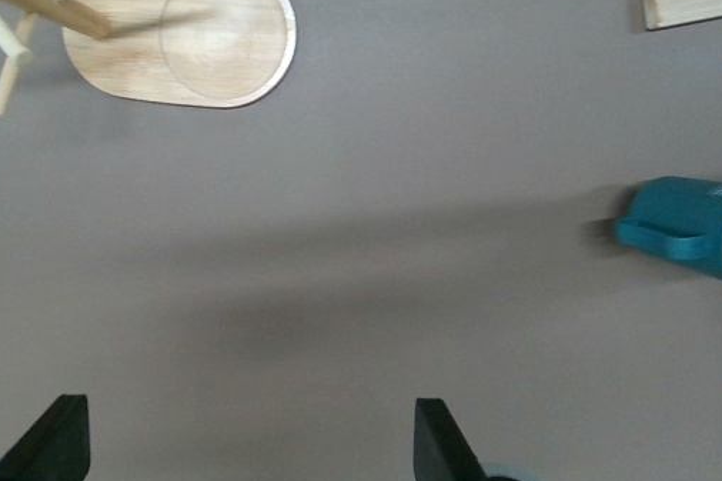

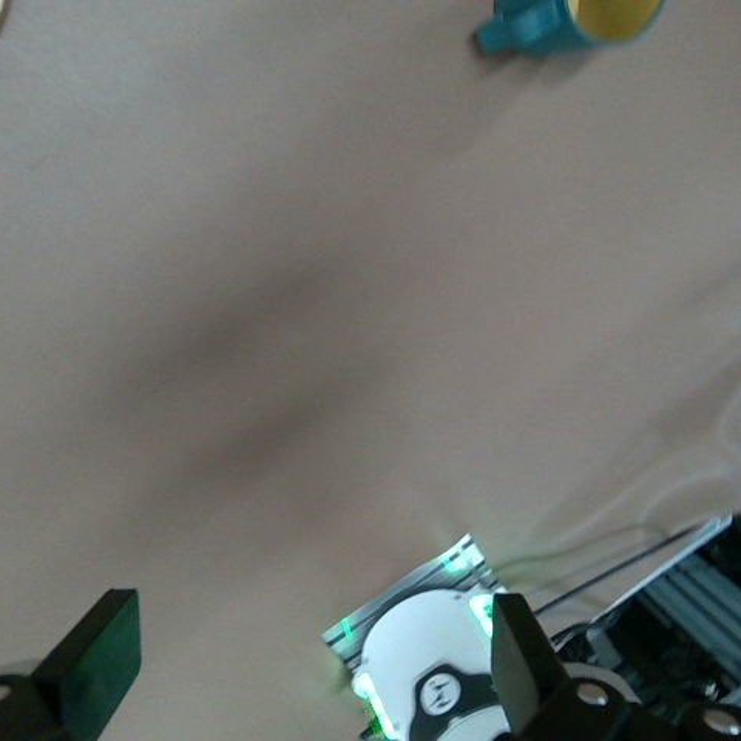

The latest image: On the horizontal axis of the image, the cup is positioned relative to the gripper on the right.
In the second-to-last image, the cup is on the right.
